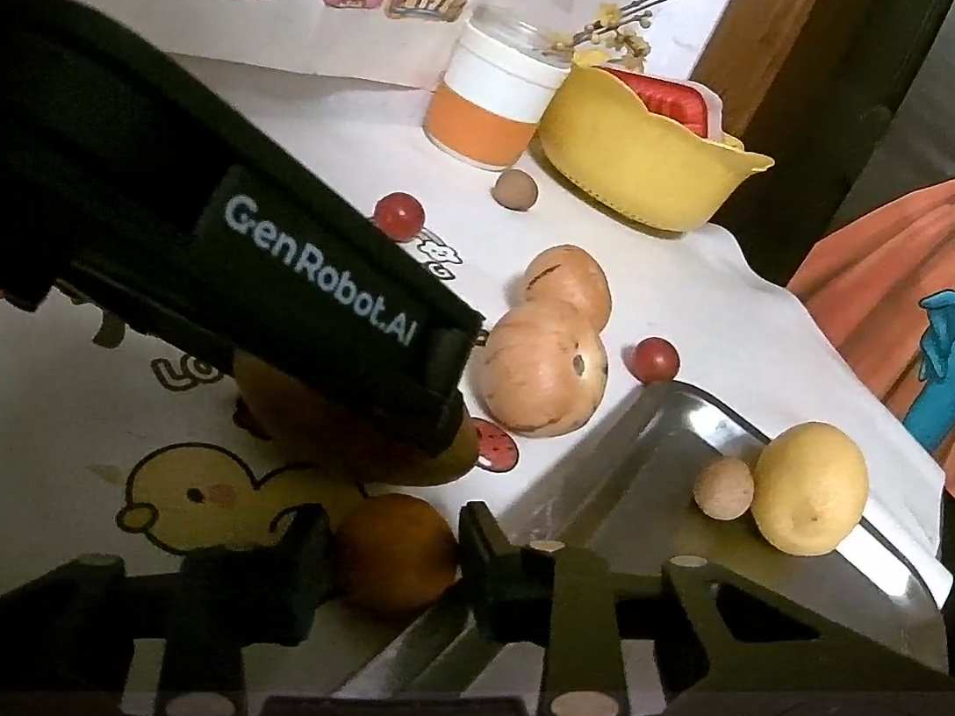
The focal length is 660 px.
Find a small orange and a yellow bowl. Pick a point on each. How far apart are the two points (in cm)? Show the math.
Small orange: at (398, 552), depth ≈ 15.3 cm
Yellow bowl: at (647, 168), depth ≈ 44.5 cm
Difference in the image plane ≈ 26.6 cm
Depth difference = 44.5 − 15.3 = 29.2 cm
Total distance = √(difference in the image plane² + depth difference²) = √(26.6² + 29.2²) = 39.5 cm
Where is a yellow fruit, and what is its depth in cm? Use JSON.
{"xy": [807, 476], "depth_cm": 21.7}
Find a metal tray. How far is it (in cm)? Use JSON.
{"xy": [637, 519], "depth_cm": 22.9}
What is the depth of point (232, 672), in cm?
6.4
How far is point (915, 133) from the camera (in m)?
0.567
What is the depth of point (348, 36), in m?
0.376
